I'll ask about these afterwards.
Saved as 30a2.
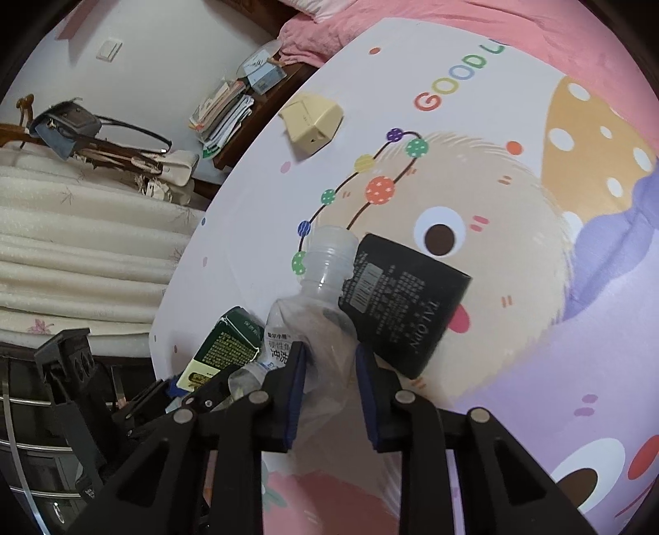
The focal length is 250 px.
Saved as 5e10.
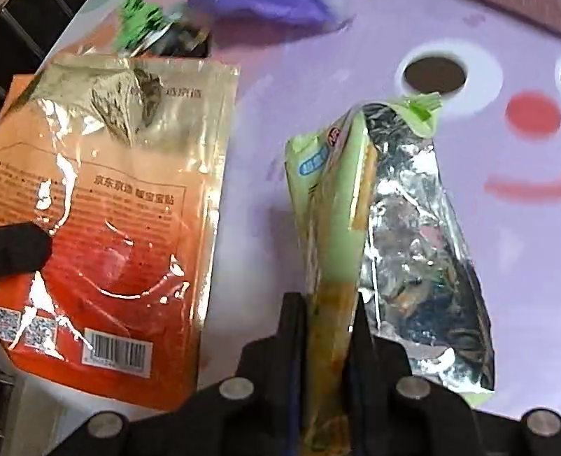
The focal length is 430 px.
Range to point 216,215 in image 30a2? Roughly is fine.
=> Point 216,215 in image 30a2 is at a depth of 274 millimetres.
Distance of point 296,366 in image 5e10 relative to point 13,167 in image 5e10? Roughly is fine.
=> Straight-line distance, point 13,167 in image 5e10 to point 296,366 in image 5e10: 145 millimetres.
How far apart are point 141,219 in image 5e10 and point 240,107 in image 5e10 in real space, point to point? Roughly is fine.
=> The direct distance between point 141,219 in image 5e10 and point 240,107 in image 5e10 works out to 143 millimetres.
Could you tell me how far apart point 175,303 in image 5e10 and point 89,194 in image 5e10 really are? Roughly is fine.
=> From point 175,303 in image 5e10 to point 89,194 in image 5e10 it is 57 millimetres.
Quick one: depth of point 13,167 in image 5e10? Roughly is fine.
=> Point 13,167 in image 5e10 appears at a camera distance of 156 millimetres.
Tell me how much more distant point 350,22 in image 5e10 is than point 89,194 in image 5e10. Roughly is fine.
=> The distance from the camera to point 350,22 in image 5e10 exceeds that to point 89,194 in image 5e10 by 121 millimetres.
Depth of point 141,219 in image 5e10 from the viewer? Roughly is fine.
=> Point 141,219 in image 5e10 appears at a camera distance of 169 millimetres.
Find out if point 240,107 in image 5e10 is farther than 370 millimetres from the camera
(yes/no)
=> no
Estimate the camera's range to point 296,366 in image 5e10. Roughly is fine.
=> The scene depth at point 296,366 in image 5e10 is 89 millimetres.
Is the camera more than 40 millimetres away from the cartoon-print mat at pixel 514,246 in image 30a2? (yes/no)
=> yes
